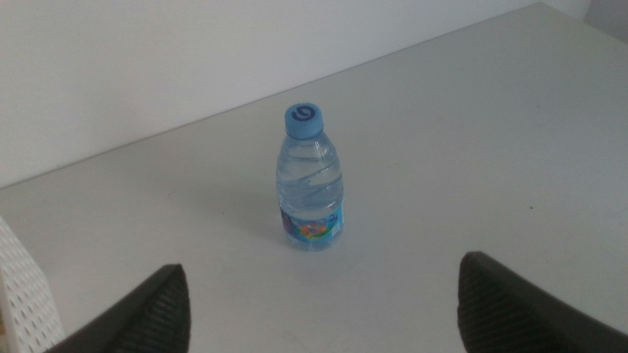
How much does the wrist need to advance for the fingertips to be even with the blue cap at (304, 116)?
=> 25 cm
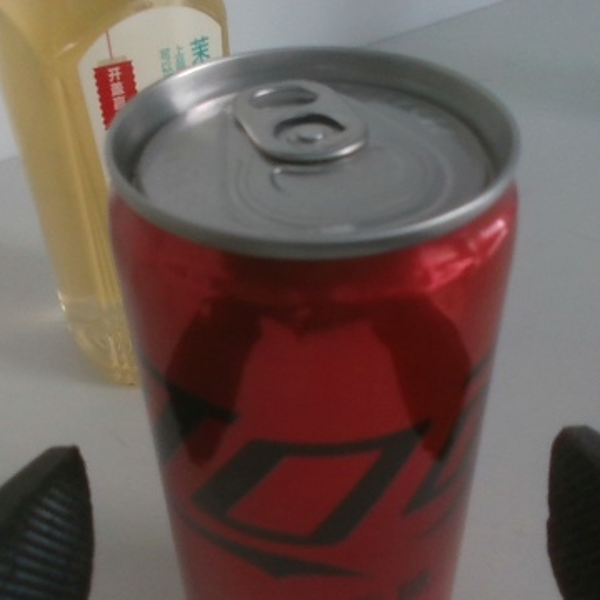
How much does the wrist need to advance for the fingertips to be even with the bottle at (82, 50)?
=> 11 cm
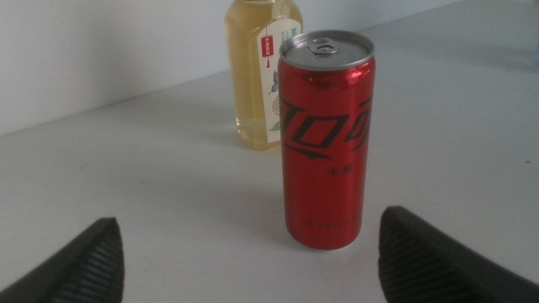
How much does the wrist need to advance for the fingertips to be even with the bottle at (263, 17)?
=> 26 cm
